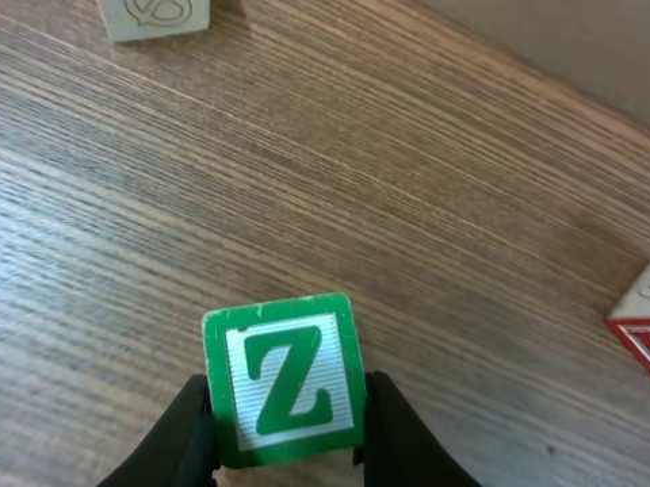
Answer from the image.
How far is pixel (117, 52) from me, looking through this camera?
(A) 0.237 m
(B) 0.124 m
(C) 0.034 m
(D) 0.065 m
(B) 0.124 m

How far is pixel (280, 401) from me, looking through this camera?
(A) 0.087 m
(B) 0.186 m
(A) 0.087 m

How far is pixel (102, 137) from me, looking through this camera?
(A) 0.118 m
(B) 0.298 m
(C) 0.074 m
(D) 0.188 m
(A) 0.118 m

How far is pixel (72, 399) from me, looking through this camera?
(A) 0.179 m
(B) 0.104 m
(B) 0.104 m

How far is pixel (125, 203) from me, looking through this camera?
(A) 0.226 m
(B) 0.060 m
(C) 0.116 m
(C) 0.116 m

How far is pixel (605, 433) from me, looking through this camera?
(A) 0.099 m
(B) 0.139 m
(B) 0.139 m

